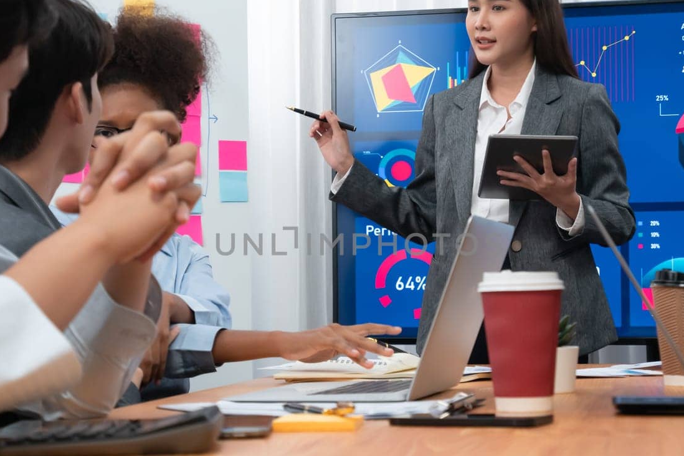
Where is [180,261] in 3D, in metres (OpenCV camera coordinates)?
(-0.39, 0.08, 2.29)

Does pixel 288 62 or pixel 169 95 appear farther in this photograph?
pixel 288 62

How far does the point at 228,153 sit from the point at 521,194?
131cm

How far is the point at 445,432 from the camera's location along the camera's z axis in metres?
0.77

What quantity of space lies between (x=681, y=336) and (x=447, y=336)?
0.36 meters

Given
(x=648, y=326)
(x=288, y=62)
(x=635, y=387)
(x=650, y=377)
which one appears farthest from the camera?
(x=288, y=62)

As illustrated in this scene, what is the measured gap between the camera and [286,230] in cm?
372

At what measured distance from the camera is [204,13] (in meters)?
3.33

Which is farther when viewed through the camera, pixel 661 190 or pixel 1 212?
pixel 661 190

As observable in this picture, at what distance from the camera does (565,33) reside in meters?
2.66

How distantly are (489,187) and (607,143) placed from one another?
1.28ft

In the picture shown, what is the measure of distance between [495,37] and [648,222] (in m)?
0.93

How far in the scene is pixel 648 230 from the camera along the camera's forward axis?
3.14 meters

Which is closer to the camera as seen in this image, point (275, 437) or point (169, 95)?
point (275, 437)

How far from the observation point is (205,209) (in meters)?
3.35

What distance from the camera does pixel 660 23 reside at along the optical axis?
3185 mm

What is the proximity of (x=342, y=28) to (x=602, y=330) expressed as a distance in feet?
5.10

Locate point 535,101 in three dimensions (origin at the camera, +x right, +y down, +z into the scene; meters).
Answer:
(0.53, -0.35, 2.59)

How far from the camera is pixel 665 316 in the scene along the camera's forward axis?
3.96 feet

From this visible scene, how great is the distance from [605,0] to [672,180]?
71cm

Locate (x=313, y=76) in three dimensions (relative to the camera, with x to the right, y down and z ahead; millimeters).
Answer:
(-114, -600, 3744)

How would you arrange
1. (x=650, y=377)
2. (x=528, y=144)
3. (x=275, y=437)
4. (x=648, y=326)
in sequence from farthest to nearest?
1. (x=648, y=326)
2. (x=528, y=144)
3. (x=650, y=377)
4. (x=275, y=437)

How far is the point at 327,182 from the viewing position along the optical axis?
367 centimetres
